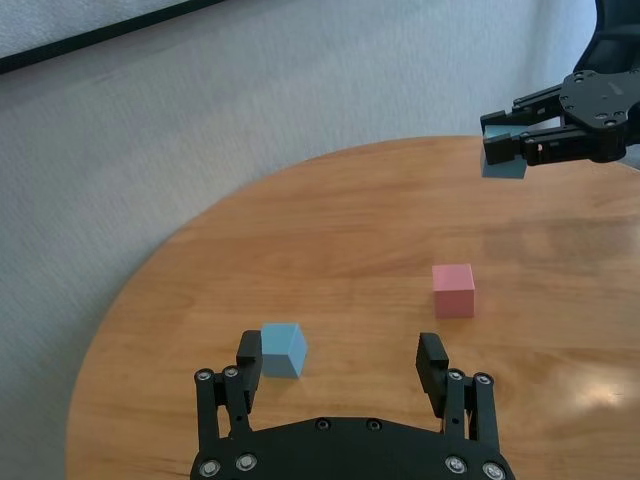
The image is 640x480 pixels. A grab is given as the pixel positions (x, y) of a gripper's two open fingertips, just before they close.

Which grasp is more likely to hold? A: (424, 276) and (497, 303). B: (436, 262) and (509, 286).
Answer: A

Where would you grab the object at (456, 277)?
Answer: [[421, 299], [487, 296]]

